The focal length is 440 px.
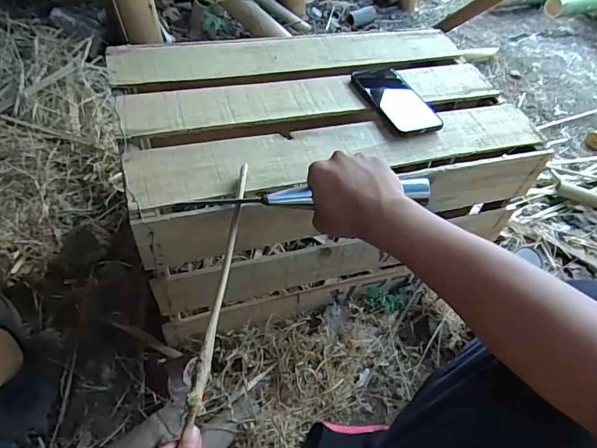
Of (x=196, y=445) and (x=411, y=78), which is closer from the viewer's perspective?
(x=196, y=445)

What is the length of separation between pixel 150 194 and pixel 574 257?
2.880 ft

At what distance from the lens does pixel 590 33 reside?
1.796 m

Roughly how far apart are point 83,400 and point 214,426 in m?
0.232

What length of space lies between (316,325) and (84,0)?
1341 millimetres

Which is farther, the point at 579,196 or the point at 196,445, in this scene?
the point at 579,196

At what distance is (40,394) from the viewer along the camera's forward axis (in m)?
0.687

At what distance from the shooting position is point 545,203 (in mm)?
1051

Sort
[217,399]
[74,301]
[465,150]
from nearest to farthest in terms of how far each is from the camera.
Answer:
[465,150]
[217,399]
[74,301]

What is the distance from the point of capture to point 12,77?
1074 millimetres

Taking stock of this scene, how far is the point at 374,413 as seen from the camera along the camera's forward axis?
711 mm

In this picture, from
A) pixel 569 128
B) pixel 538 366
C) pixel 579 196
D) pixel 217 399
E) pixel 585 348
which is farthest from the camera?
pixel 569 128

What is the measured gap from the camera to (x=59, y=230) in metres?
0.905

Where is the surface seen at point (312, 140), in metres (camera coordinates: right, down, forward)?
(0.019, -0.113, 0.595)

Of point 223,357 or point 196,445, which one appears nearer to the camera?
point 196,445

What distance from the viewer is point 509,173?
25.24 inches

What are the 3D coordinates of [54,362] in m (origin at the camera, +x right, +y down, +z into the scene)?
(-0.389, 0.222, 0.729)

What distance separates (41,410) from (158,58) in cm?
55.8

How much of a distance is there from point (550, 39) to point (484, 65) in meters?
0.481

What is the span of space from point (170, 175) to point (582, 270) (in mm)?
861

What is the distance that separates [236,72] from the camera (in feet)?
2.248

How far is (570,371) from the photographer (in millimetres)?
295

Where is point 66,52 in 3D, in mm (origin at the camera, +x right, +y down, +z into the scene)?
(-587, -435, 1154)
